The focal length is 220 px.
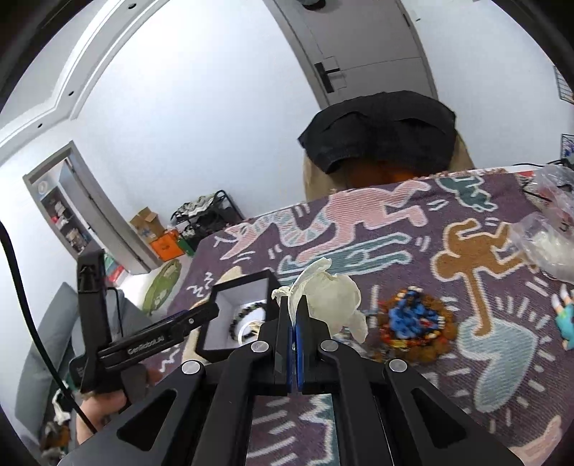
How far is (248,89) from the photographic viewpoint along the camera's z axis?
127.4 centimetres

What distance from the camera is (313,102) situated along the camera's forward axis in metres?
1.30

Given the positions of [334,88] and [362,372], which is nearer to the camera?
[362,372]

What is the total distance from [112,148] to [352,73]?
237.2 centimetres

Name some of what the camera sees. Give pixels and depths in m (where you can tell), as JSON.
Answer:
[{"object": "white fabric pouch", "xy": [332, 297], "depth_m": 0.141}, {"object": "small doll", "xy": [567, 319]}, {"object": "box", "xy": [215, 344]}]

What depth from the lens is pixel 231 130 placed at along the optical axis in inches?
59.22

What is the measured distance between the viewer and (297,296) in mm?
128

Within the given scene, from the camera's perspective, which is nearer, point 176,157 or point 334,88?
point 334,88

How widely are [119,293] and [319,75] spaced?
79.44 inches

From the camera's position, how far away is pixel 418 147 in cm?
47.1

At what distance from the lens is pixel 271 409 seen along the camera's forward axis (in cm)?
20.4

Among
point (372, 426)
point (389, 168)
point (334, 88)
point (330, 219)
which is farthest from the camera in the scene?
point (334, 88)

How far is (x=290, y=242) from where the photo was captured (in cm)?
42.8

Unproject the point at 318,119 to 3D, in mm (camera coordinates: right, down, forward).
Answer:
(87, -390, 594)

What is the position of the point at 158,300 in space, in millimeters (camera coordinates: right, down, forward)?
(-1344, 545, 1924)

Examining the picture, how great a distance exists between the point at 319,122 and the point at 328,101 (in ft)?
3.10

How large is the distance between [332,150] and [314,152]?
0.176ft

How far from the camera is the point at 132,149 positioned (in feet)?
5.37
